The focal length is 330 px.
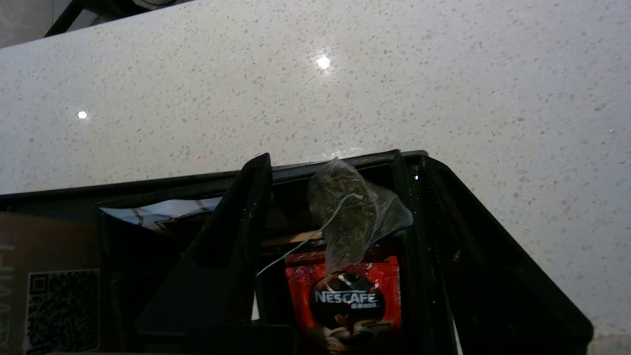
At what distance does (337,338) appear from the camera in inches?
6.90

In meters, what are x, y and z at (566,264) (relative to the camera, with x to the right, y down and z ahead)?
(0.184, 0.064, 0.239)

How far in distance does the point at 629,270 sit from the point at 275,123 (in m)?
0.287

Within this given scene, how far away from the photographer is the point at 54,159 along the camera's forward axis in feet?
1.007

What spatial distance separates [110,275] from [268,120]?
16.6 cm

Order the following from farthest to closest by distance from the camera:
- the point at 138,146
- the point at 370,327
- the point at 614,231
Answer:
the point at 138,146 > the point at 614,231 > the point at 370,327

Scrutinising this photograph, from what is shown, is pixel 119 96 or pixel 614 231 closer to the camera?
pixel 614 231

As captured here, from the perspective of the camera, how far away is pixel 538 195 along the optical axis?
0.252 m

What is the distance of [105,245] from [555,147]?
31.0 cm

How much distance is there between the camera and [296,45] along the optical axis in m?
0.300

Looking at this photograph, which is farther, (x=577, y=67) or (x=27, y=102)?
(x=27, y=102)

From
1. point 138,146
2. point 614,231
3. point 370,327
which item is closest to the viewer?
point 370,327

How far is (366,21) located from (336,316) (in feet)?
0.811

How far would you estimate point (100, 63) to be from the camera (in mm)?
321

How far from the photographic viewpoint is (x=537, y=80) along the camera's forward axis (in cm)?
26.2

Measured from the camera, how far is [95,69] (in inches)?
12.62

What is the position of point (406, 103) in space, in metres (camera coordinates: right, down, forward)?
(0.076, -0.061, 0.277)

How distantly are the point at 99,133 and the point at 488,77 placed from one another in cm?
34.3

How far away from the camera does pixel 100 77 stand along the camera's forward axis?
0.318 meters

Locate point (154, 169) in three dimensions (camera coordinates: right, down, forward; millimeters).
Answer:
(-141, -7, 292)

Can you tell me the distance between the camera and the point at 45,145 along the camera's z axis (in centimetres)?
31.1

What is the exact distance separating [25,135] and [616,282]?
20.09 inches

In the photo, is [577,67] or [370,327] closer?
[370,327]
